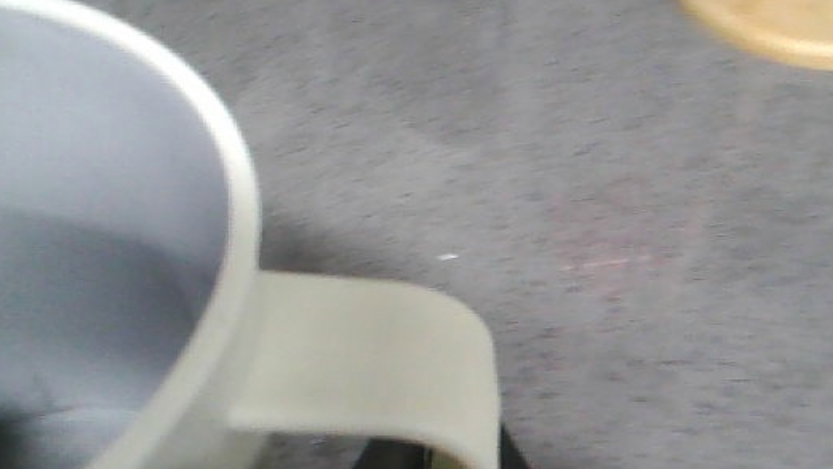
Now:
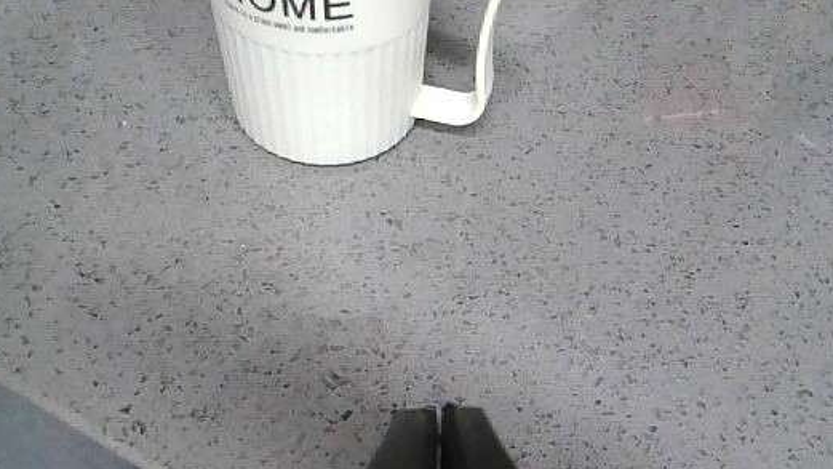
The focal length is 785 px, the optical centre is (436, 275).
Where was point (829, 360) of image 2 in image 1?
out of view
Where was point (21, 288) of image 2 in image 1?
out of view
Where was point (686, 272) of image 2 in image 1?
out of view
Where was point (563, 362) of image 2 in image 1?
out of view
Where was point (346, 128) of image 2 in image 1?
out of view
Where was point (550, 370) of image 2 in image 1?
out of view
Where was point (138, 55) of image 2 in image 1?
out of view
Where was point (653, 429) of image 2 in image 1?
out of view
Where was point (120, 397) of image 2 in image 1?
out of view
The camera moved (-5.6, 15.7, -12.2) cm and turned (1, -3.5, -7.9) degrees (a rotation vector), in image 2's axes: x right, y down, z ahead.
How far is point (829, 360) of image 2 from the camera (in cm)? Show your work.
Match in image 1: out of view, so can't triangulate
Depth by eye ≈ 26.8 cm
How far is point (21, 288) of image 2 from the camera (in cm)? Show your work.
Match in image 1: out of view, so can't triangulate
Depth by eye ≈ 26.9 cm
